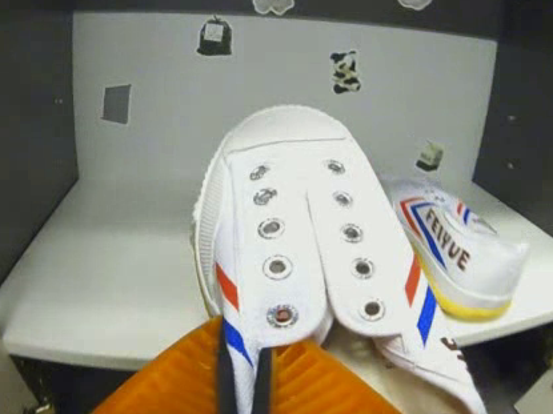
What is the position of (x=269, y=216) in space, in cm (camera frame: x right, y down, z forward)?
(-0.2, 0.4, 16.1)

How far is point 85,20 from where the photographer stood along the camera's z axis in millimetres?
367

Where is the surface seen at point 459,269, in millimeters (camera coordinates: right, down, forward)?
(120, 51, 263)

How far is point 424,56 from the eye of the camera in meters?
0.446

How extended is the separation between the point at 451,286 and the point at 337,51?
30.5cm

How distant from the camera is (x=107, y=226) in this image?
36.2cm

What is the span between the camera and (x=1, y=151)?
253 millimetres

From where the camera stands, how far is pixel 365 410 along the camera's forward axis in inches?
3.78

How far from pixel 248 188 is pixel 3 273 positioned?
218 millimetres

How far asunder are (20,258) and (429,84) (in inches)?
18.58

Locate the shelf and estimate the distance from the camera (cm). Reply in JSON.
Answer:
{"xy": [97, 286], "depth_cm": 27.9}

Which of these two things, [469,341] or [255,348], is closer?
[255,348]

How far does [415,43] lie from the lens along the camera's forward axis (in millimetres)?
435

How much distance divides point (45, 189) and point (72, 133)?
0.336 ft

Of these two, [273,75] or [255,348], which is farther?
[273,75]

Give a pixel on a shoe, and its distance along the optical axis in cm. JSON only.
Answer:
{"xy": [297, 233], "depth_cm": 15.6}

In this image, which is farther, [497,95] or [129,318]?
[497,95]

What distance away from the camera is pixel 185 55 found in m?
0.406

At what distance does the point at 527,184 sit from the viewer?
1.365 ft
